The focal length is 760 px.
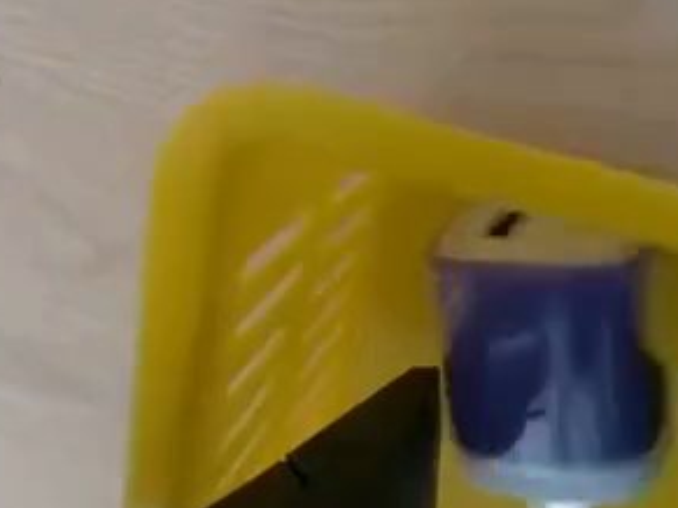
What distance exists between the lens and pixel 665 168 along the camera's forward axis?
0.10 metres

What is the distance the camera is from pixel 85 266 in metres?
0.13

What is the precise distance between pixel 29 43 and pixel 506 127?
0.226ft

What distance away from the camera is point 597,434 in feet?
0.28

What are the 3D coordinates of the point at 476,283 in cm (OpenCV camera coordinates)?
(1.6, 0.3, 8.7)

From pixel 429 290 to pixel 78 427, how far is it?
0.07 meters

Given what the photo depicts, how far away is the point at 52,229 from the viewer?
12.9 cm

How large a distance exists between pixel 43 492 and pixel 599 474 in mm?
110

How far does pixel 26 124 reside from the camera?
0.403 feet

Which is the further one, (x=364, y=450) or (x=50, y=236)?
(x=50, y=236)

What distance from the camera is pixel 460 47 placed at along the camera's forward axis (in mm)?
104

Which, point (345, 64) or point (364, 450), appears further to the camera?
point (345, 64)

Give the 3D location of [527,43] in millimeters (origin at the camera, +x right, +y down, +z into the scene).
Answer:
(26, -29, 102)

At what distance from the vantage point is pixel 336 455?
7.7 centimetres

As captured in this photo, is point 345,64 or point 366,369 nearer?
point 345,64

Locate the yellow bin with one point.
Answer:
(248, 311)

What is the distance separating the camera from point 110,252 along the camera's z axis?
0.423 feet

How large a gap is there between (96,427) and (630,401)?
97 mm
